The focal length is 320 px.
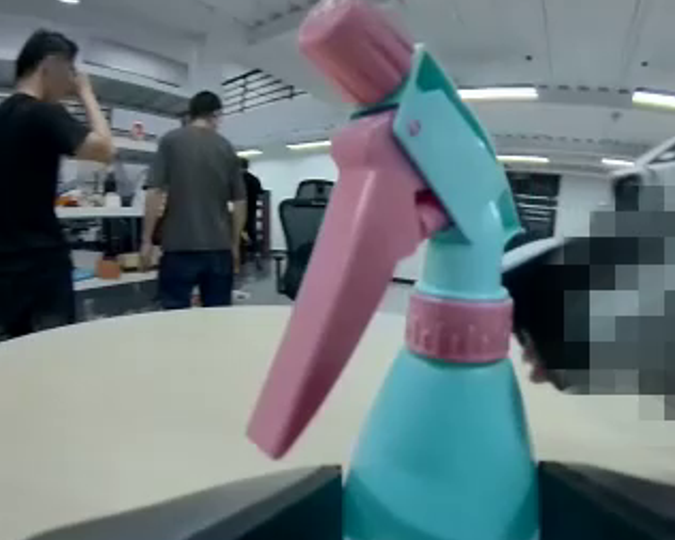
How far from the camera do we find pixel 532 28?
2.213 meters

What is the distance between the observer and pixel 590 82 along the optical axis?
270.5cm

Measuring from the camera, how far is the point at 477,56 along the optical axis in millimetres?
2946

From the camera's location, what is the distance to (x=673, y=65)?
176.2 centimetres

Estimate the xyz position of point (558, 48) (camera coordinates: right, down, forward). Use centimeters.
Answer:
(195.1, -227.4, 235.2)

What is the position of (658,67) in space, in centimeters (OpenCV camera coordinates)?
(292.4, -219.7, 190.9)

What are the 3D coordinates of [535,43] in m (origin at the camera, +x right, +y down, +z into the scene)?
(1.718, -2.283, 2.419)

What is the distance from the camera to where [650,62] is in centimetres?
192.0

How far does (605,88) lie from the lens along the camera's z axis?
2695 millimetres

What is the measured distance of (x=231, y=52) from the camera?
3159mm

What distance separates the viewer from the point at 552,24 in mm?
2064

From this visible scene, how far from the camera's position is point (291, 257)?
2.260m
